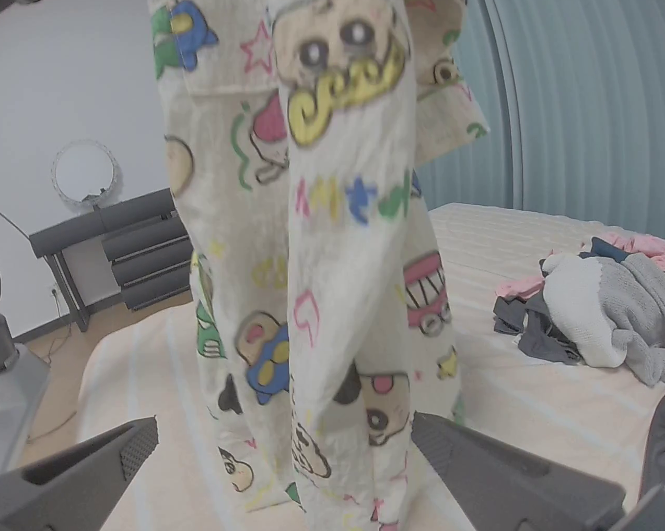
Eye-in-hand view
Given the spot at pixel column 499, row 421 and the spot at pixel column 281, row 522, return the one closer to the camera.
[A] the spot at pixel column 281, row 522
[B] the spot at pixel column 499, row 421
[A]
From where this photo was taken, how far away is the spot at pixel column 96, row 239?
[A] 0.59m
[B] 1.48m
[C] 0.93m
[B]
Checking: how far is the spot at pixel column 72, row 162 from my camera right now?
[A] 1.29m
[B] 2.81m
[A]
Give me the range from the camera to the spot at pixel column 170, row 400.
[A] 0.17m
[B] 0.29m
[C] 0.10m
[B]
